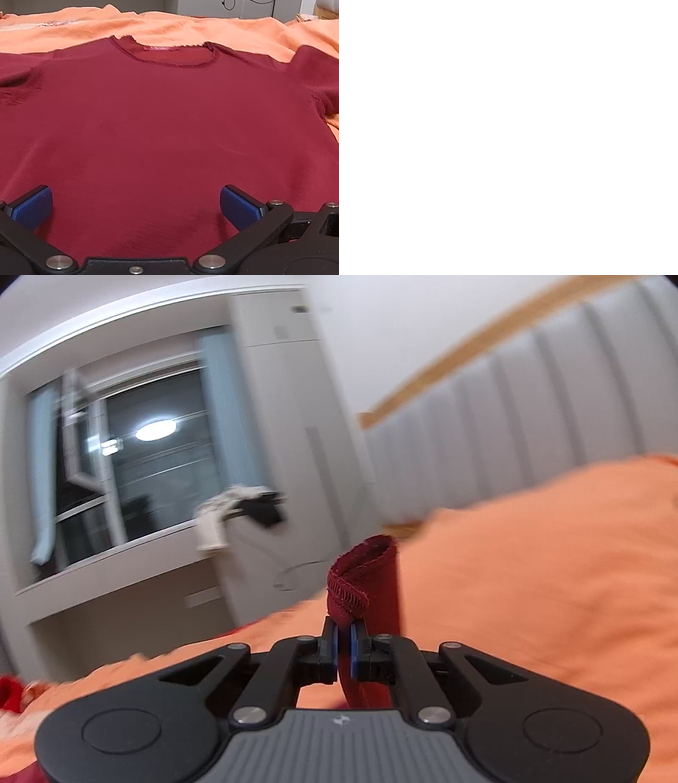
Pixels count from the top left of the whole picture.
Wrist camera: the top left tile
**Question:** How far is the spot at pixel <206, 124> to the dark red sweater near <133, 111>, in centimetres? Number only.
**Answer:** 7.6

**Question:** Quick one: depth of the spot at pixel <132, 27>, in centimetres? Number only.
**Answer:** 57.7

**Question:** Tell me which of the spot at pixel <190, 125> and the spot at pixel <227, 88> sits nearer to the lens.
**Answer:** spot at pixel <190, 125>

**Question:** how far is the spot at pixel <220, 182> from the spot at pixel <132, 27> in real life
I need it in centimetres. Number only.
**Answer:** 49.5

